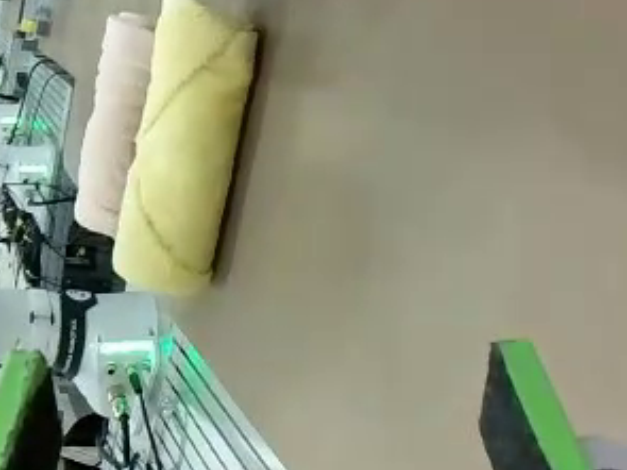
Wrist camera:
Input: Measure the width of the yellow towel at x=205, y=54 from the image.
Output: 75mm.
Input: What's the camera depth reading for the yellow towel at x=205, y=54?
Output: 541mm.
Input: What's the real length of the yellow towel at x=205, y=54, longest dimension?
Output: 213mm.
